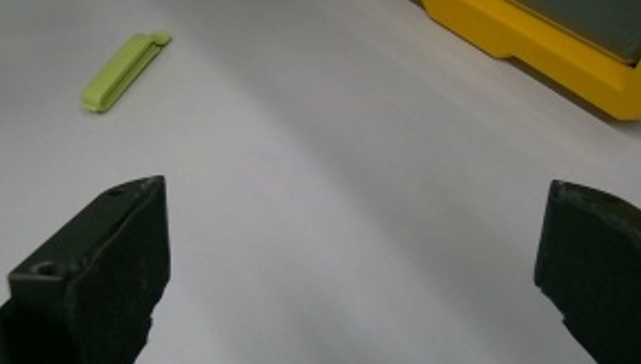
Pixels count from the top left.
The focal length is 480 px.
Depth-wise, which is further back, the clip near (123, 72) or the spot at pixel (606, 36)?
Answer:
The clip near (123, 72)
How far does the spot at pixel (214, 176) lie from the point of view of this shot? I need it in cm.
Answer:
22.3 cm
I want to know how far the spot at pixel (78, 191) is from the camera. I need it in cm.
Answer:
22.2 cm
